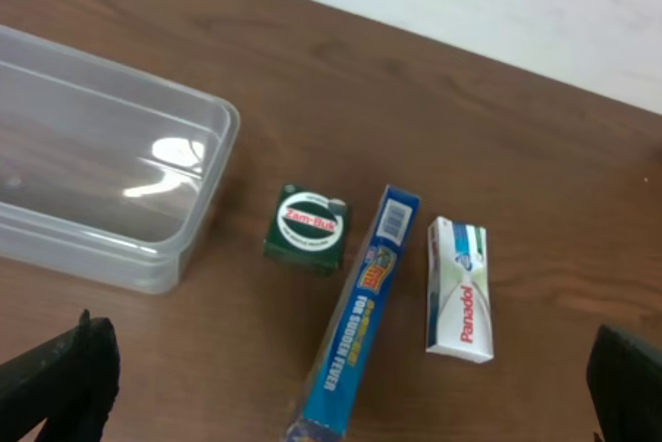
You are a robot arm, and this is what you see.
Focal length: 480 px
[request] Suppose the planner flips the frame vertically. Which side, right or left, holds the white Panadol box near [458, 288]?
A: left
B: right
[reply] B
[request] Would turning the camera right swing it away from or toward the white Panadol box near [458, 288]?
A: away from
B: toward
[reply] B
